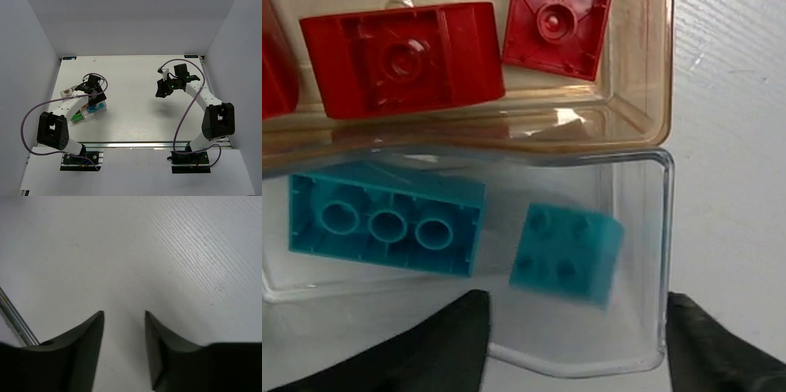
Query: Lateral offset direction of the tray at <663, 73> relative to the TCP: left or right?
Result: right
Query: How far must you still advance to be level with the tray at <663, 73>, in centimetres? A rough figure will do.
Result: 4
